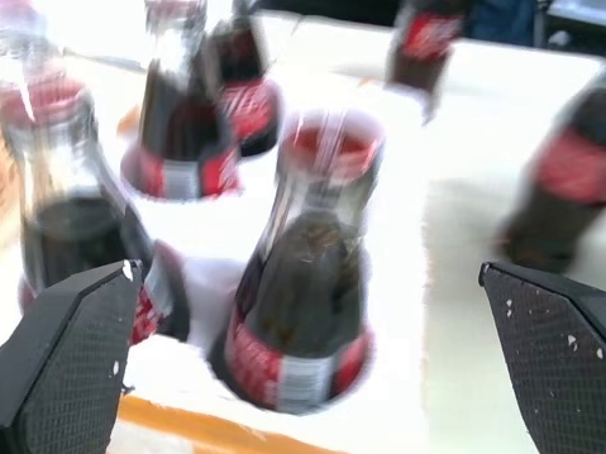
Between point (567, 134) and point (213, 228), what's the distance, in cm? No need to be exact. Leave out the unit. 22
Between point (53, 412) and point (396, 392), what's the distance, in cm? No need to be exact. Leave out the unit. 14
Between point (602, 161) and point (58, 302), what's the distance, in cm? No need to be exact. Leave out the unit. 32
